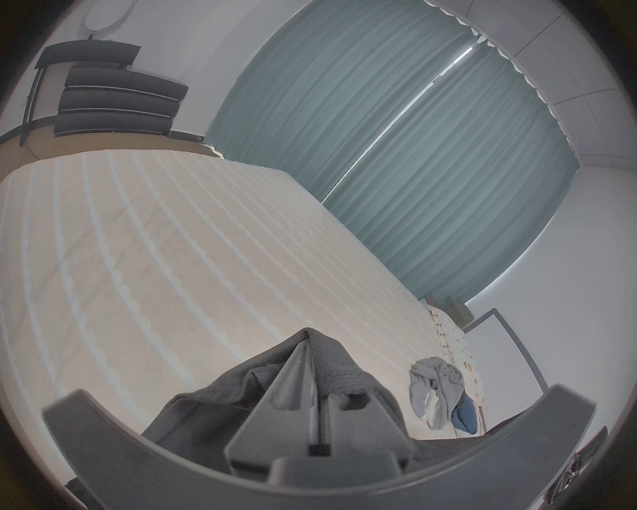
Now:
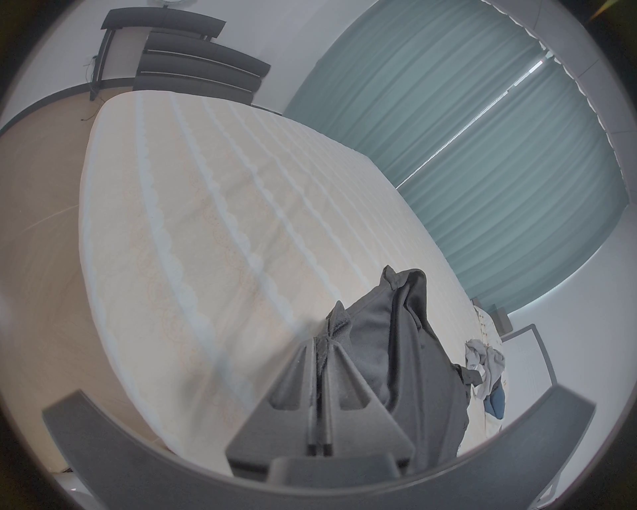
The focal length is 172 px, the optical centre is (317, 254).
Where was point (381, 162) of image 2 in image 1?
[306, 173]
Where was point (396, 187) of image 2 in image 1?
[322, 201]
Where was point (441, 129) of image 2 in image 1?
[365, 130]
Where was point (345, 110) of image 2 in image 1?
[265, 123]
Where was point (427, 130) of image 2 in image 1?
[350, 134]
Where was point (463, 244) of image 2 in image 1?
[403, 245]
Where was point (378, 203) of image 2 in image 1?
[266, 230]
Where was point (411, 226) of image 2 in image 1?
[329, 243]
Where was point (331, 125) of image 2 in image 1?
[253, 140]
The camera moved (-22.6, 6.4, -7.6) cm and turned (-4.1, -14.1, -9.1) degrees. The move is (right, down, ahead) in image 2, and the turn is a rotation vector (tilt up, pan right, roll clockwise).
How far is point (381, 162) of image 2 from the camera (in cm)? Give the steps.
Same point in image 1: (306, 173)
Lens distortion: too large to triangulate
Depth by eye ≈ 139.9 cm
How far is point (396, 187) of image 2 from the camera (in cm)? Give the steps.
Same point in image 1: (322, 201)
Lens distortion: too large to triangulate
Depth by eye ≈ 140.5 cm
